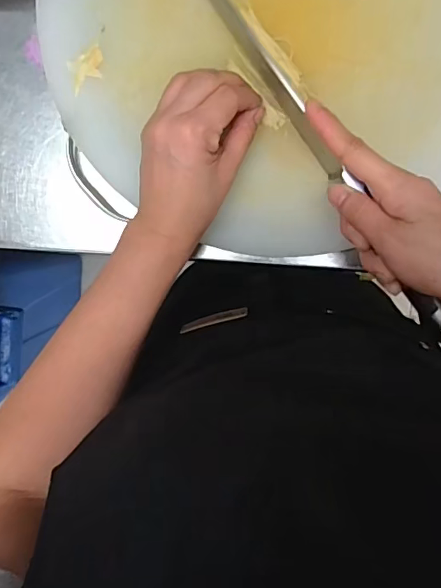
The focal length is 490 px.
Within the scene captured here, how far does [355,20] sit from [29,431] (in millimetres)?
351

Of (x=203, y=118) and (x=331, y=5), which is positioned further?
(x=331, y=5)

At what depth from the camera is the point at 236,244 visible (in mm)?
387

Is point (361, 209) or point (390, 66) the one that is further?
point (390, 66)

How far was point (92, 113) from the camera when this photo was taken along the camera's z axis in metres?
0.369

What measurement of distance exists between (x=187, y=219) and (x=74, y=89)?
0.145m

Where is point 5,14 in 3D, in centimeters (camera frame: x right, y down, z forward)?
(-17.5, -22.7, 37.6)

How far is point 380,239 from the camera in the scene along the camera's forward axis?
302mm

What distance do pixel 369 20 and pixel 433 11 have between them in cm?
4.4

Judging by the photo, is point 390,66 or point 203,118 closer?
point 203,118

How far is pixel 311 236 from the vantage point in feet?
1.242

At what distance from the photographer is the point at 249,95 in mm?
333

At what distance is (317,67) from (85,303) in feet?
0.768

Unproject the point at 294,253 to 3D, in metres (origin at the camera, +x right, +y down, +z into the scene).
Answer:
(0.057, -0.034, 0.386)

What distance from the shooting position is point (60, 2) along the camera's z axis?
0.355 meters

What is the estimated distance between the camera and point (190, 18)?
34.6 centimetres

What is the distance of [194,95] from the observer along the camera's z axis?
1.020 feet

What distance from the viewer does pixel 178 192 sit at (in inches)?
12.55

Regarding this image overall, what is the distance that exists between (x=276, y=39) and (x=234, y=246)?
0.154 meters

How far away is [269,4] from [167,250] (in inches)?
7.65

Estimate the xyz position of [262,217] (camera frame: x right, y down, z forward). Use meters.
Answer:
(0.032, -0.061, 0.382)
